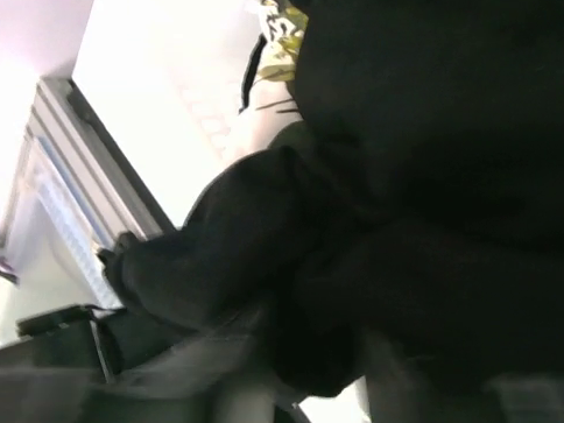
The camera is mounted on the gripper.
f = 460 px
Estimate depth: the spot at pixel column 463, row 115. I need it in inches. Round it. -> I'd estimate 4 in.
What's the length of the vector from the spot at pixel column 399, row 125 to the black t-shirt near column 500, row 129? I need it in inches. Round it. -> The distance is about 1 in.
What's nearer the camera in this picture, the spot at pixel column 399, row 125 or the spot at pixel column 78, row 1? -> The spot at pixel column 399, row 125, I think.
